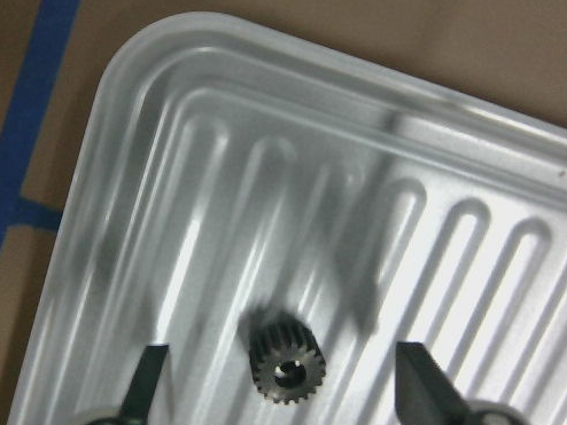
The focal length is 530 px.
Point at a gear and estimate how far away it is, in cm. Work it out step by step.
Position in the image: (287, 360)
Endpoints: (267, 325), (303, 398)
Apparent size = sqrt((303 - 267)**2 + (398 - 325)**2) = 81 px
Physical size ~ 2.3 cm
Distance from the camera = focal length * physical size / apparent size = 530 * 2.3 / 81 = 15.0 cm
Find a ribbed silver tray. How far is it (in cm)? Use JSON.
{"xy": [264, 170], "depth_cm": 15.4}
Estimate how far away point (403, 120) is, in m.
0.150
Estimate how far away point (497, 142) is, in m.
0.152
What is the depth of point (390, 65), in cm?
15.1
